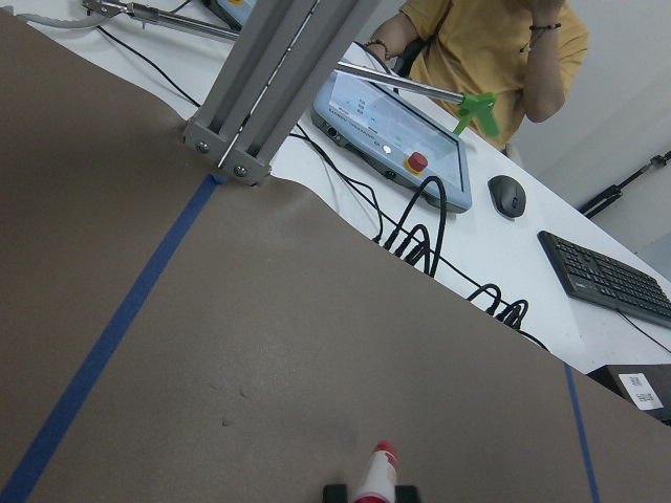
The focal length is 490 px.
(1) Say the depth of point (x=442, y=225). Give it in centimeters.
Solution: Close to 45.7 cm.
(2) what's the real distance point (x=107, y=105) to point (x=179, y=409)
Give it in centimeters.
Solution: It comes to 23.1 cm.
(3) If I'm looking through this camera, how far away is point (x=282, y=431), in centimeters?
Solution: Approximately 28.2 cm.
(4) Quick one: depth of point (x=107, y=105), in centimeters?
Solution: Approximately 35.5 cm.
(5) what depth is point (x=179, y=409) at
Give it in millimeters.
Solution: About 257 mm.
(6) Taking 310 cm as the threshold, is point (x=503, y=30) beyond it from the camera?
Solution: Nope.
